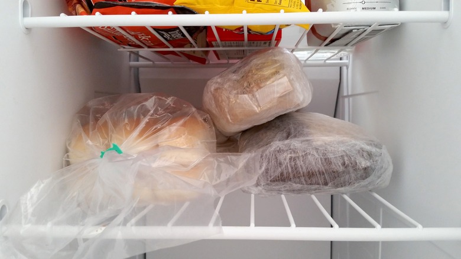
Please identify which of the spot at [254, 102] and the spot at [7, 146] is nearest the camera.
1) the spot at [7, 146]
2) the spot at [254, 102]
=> 1
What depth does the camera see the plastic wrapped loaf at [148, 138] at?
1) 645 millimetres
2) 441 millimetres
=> 2
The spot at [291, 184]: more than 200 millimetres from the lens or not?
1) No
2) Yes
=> 2
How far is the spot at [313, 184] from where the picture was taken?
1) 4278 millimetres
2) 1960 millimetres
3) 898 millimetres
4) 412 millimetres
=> 4
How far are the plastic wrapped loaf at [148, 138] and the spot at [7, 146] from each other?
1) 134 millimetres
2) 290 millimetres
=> 1
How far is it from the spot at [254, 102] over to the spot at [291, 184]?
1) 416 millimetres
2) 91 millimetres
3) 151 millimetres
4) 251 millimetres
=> 2
